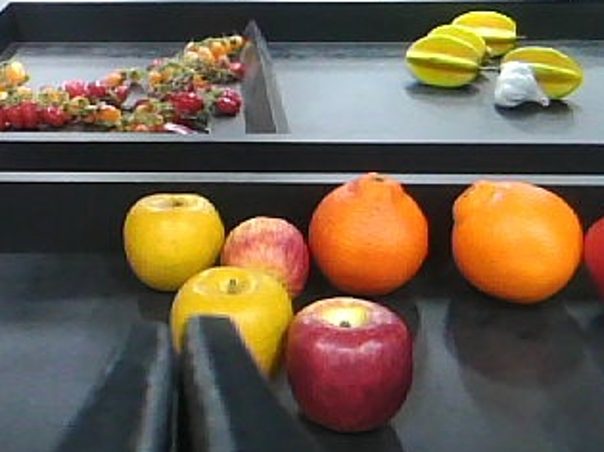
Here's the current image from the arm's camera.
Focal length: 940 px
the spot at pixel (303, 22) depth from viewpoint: 1584 millimeters
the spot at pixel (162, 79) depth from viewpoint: 1273 millimeters
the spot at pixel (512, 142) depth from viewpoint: 936 millimeters
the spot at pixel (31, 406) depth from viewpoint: 611 millimeters
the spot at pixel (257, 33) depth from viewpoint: 1440 millimeters
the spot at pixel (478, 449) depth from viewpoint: 612 millimeters
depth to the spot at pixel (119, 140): 903 millimeters
